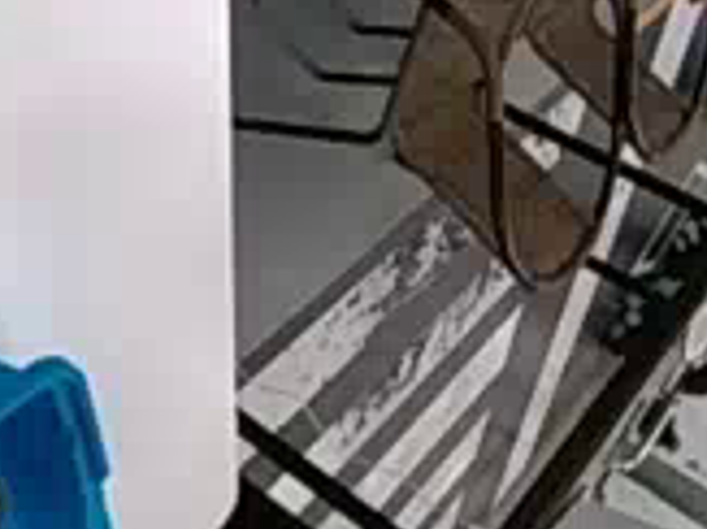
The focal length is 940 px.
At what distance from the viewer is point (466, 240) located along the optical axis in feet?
11.96

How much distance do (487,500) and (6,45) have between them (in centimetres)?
629.1

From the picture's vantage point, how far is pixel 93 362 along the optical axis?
0.59 m

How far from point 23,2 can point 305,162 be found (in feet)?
6.27

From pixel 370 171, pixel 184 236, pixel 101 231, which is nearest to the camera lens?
pixel 101 231

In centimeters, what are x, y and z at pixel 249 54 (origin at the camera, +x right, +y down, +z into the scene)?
(-21.0, -42.4, 187.0)

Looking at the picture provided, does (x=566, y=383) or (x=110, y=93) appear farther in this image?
(x=566, y=383)

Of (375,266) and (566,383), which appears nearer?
(375,266)

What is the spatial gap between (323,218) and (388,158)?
0.968 feet

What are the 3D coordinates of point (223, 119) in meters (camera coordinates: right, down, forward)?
(-0.081, -0.091, 0.580)

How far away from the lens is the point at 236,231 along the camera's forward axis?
86.50 inches

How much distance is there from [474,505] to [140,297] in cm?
583.9

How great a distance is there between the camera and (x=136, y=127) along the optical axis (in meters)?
0.51

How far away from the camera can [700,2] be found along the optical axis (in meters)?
4.83

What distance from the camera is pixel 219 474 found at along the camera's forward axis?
847 millimetres

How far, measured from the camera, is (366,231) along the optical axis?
282.3cm

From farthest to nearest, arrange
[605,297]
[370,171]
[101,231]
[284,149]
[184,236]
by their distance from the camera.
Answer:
[605,297] > [370,171] > [284,149] > [184,236] > [101,231]

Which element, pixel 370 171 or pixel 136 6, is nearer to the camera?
pixel 136 6

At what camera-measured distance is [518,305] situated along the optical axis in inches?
192.35

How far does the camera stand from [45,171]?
47.3cm

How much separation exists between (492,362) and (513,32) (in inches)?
132.97

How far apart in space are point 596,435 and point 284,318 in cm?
117.6

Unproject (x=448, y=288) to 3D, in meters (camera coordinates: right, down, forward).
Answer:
(0.378, 0.092, 3.768)
